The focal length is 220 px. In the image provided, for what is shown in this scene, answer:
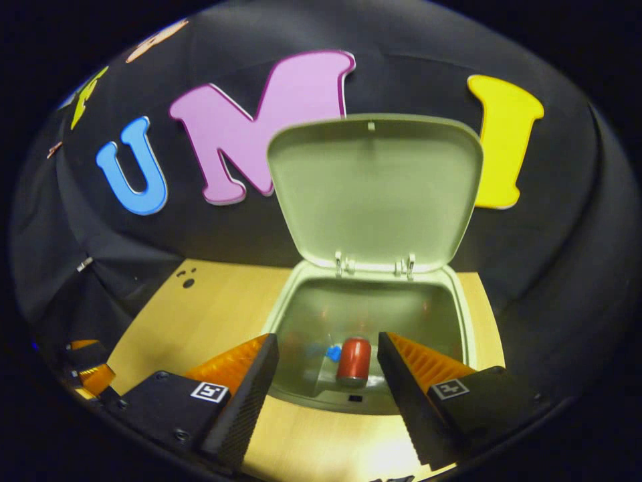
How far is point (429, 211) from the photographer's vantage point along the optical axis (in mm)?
181

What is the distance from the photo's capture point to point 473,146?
12.2cm

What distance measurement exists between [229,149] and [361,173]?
27.7 cm

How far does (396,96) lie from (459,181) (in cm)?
19.1

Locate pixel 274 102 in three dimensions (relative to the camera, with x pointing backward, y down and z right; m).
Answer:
(-0.257, -0.240, -0.071)

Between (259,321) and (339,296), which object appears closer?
(339,296)

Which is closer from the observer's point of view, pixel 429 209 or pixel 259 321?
pixel 429 209

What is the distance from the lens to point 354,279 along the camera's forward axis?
0.868 feet

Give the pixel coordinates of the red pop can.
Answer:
[354,360]

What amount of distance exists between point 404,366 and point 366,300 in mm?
226

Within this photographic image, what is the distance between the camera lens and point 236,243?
1.881 ft

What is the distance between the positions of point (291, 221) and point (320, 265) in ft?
0.25

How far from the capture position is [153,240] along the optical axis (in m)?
0.64

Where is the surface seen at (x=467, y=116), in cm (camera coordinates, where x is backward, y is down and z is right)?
(-21.1, -21.6, 21.7)

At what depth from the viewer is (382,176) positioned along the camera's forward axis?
171mm

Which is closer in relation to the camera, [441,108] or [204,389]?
[204,389]

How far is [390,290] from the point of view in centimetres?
28.5

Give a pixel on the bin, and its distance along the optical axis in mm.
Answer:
(281, 301), 225 mm

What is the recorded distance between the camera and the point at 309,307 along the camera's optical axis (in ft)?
1.00
